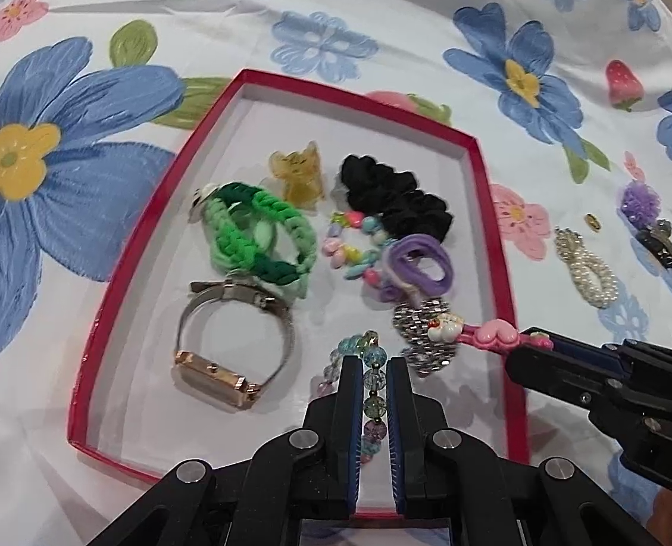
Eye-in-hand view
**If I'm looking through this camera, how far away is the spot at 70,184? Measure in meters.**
The spot at 70,184 sits about 0.184 m away.

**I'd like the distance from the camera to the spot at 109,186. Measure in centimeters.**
I'd estimate 19.3 cm.

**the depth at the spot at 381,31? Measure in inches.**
I'd estimate 14.1 in.

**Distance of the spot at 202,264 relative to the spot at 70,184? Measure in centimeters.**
About 11.0 cm.

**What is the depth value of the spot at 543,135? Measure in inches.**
It's about 15.6 in away.

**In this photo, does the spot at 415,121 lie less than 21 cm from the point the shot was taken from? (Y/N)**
N

